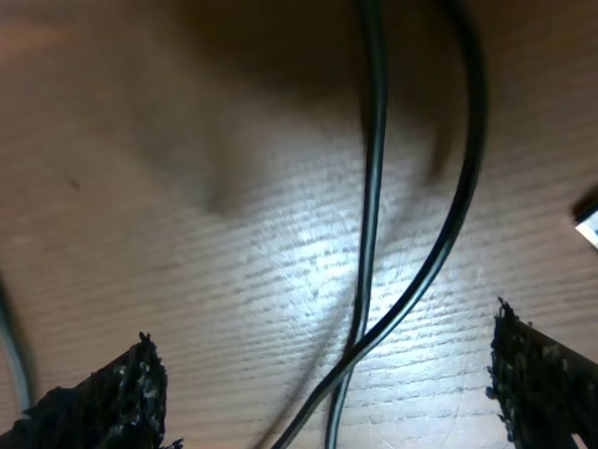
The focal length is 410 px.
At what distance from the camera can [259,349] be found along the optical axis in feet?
0.507

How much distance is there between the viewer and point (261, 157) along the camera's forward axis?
0.125 meters

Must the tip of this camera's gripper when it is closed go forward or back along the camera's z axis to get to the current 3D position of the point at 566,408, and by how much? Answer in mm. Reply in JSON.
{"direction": "back", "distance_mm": 29}

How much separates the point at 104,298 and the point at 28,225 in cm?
3.6

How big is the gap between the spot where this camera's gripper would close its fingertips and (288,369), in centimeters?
6.6

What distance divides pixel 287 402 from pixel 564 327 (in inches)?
4.25

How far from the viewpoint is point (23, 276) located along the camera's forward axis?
15.2cm

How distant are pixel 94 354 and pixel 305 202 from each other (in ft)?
0.357

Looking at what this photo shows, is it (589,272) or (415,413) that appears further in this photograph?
(415,413)

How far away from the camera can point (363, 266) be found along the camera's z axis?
0.134 metres

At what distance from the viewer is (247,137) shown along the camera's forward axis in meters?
0.122

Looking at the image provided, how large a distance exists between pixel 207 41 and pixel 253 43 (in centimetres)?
1.3

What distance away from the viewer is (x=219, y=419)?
6.77 inches

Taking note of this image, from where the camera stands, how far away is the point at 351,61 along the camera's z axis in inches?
4.36

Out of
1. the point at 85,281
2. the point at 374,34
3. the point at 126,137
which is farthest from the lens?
the point at 85,281

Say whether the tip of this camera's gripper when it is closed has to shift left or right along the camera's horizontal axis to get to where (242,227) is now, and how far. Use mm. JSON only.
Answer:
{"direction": "left", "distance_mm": 22}

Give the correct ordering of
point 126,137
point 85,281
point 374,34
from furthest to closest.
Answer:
1. point 85,281
2. point 126,137
3. point 374,34

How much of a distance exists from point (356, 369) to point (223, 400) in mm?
57

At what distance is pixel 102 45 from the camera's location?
0.116 meters

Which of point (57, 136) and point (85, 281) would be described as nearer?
point (57, 136)

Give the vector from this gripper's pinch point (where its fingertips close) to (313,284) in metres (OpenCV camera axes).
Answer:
(0.001, -0.013, 0.046)

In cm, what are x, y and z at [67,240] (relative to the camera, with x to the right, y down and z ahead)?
(-8.1, 0.5, 14.4)

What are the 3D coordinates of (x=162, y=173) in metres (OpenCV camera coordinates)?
(-0.043, -0.016, 0.130)

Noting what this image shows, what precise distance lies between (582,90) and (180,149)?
0.117 m

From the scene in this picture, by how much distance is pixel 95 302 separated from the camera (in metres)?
0.154

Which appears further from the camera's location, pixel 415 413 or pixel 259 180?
pixel 415 413

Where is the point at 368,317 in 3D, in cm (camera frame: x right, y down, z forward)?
(2.5, 3.3, 14.3)
